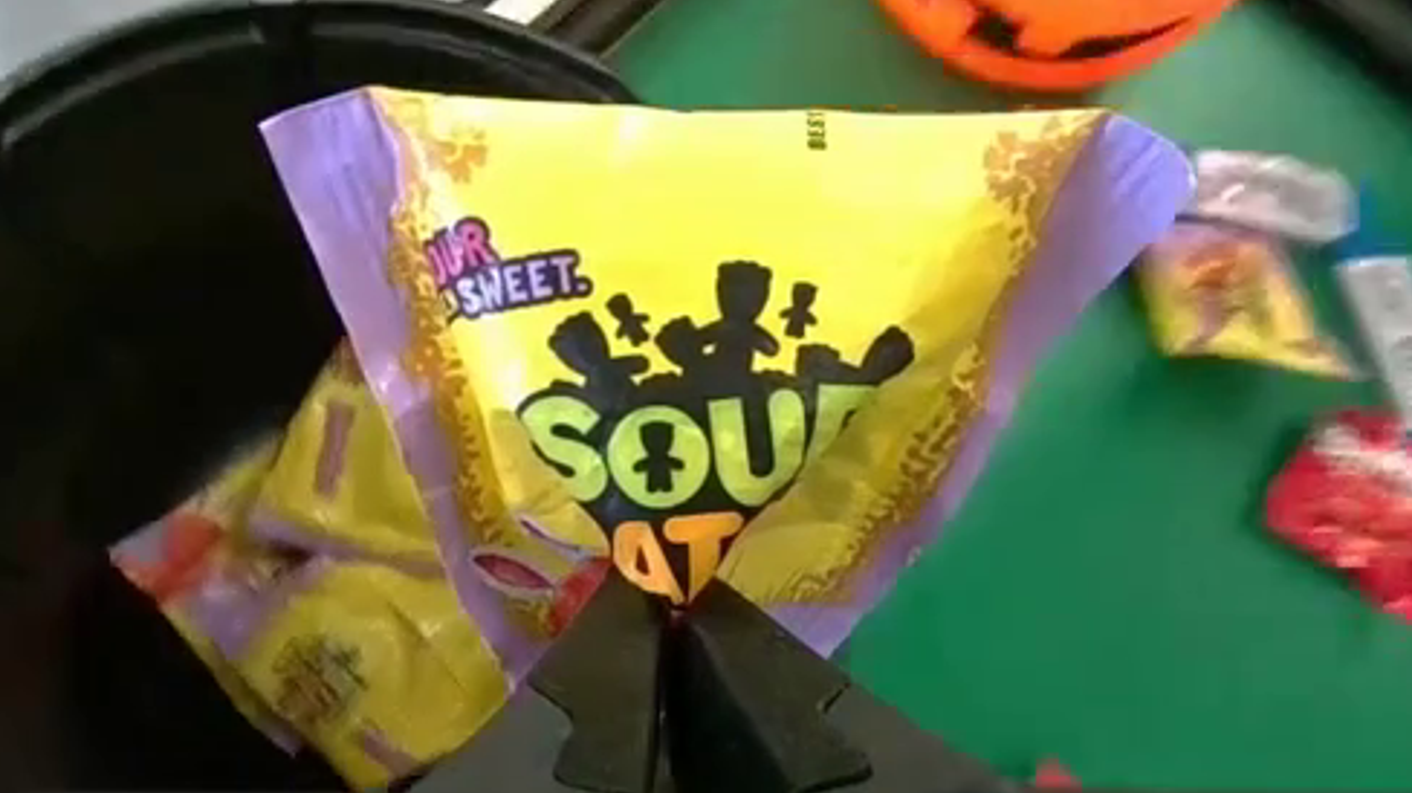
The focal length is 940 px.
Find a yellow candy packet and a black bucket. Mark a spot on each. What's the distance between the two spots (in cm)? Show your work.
Yellow candy packet: pixel (704, 319), depth: about 9.7 cm
Black bucket: pixel (62, 325), depth: about 20.4 cm
Gap in the image plane: about 12.7 cm
Depth gap = 20.4 - 9.7 = 10.7 cm
Straight-line distance = sqrt(gap in the image plane^2 + depth gap^2) = sqrt(12.7^2 + 10.7^2) = 16.6 cm
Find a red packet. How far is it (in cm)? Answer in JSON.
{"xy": [1378, 499], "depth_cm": 33.7}
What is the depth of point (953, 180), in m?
0.097
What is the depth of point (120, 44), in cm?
17.4
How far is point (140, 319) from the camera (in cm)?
22.6
